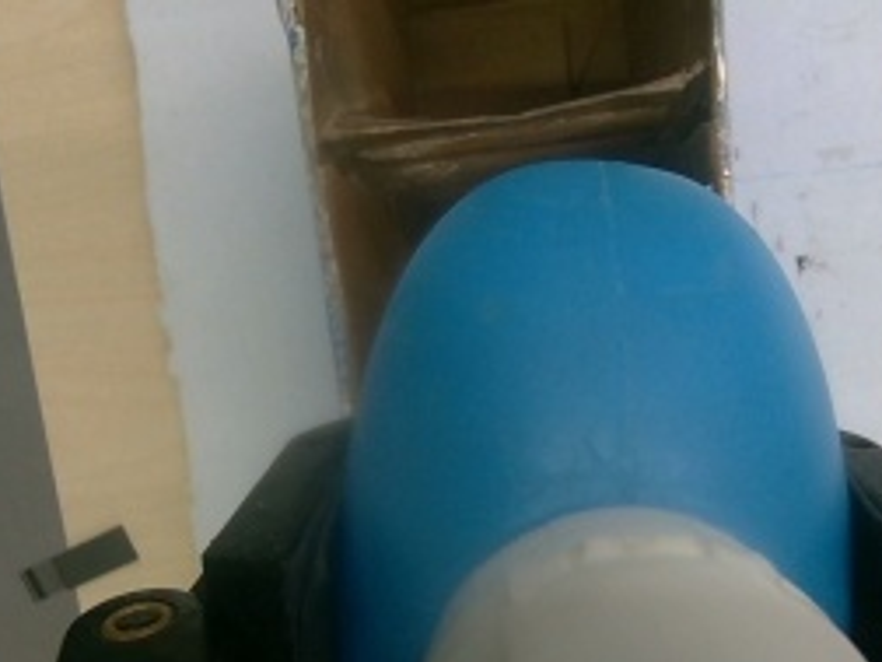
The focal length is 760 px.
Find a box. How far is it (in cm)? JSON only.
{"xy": [512, 78], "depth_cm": 34.1}
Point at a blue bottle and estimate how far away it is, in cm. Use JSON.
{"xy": [582, 436], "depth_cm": 7.5}
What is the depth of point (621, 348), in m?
0.078
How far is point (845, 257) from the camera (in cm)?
35.0
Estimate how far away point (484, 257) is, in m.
0.085
